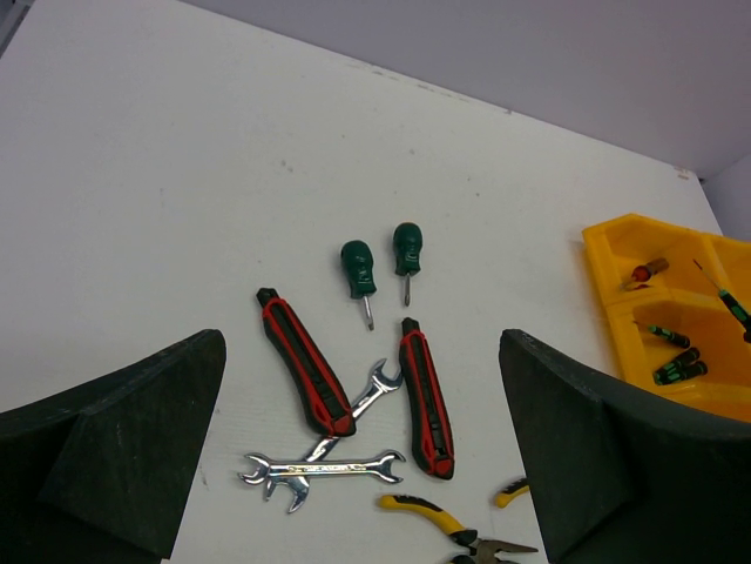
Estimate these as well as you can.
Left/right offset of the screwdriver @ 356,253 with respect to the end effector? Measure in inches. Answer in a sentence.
Seen from the wrist camera, the screwdriver @ 356,253 is offset from the fingertips by 0.7 inches left.
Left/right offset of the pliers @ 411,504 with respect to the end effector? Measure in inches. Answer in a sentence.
Seen from the wrist camera, the pliers @ 411,504 is offset from the fingertips by 1.4 inches right.
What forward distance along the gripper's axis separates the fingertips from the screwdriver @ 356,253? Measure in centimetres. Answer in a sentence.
The axial distance from the jaws to the screwdriver @ 356,253 is 24.6 centimetres.
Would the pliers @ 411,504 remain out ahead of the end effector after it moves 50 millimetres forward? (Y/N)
N
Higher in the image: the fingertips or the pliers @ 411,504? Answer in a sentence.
The fingertips are higher in the image.
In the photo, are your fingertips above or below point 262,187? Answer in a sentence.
The fingertips appear below point 262,187 in the photo.
